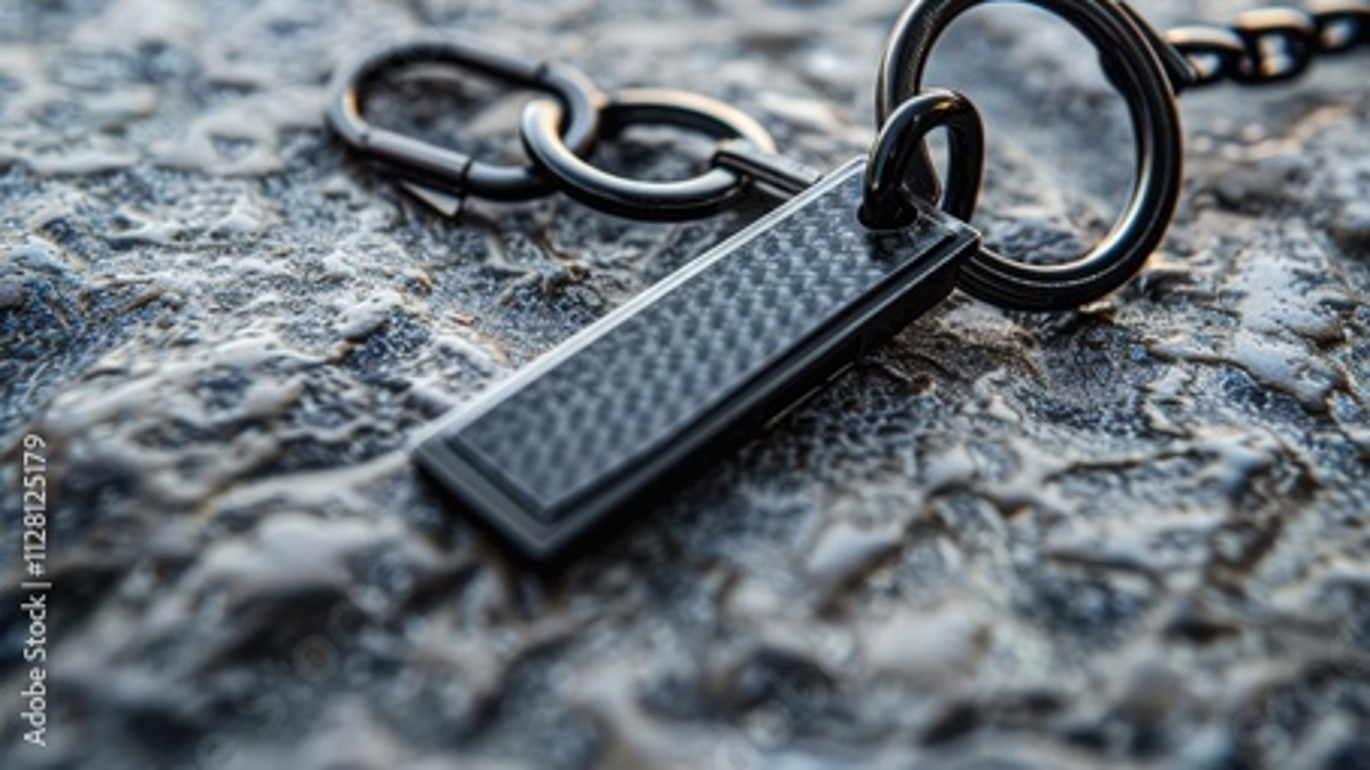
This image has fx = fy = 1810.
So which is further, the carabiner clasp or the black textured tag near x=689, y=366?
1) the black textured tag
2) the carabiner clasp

2)

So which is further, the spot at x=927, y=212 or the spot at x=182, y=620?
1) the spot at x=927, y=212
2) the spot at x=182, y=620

1)

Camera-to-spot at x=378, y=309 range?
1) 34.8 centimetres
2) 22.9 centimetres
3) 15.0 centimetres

3)

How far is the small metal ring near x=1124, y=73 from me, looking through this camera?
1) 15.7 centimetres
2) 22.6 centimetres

1)

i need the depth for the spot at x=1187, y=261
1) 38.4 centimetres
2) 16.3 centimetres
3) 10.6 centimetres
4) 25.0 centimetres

2)

